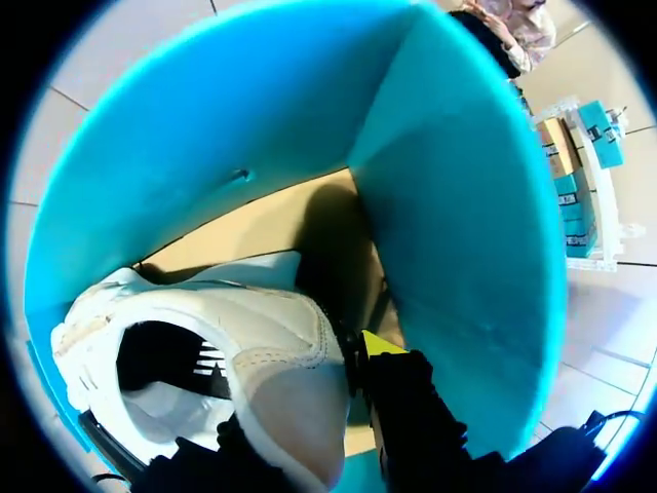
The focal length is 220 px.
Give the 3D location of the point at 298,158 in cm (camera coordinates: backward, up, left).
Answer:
(-11.1, 5.3, 2.5)

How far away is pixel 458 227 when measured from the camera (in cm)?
6.1

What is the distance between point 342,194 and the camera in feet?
0.52

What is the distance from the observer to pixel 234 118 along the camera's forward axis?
5.6 centimetres

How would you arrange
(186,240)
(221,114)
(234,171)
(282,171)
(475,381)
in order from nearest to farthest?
(221,114) < (475,381) < (234,171) < (282,171) < (186,240)

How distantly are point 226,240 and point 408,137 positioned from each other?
0.471 feet

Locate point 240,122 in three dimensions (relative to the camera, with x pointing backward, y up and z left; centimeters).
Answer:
(-6.0, 4.6, 3.6)

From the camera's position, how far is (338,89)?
0.200 feet

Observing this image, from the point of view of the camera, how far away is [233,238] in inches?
5.91

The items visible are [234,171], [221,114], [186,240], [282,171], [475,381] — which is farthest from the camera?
[186,240]

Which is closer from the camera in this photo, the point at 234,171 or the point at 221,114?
the point at 221,114

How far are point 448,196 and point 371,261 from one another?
10.6 cm

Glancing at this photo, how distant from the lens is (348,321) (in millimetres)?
163

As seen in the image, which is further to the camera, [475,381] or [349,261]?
[349,261]

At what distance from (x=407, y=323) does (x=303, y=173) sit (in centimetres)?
13.1

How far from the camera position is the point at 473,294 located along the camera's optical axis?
63 mm

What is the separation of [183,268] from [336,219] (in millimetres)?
135

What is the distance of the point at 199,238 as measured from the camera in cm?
14.6

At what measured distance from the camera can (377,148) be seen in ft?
0.31

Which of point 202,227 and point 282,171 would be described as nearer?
point 282,171

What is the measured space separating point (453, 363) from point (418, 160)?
0.322 feet

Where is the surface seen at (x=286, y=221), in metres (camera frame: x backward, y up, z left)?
(-0.154, 0.023, 0.041)

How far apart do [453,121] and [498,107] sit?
0.051 ft
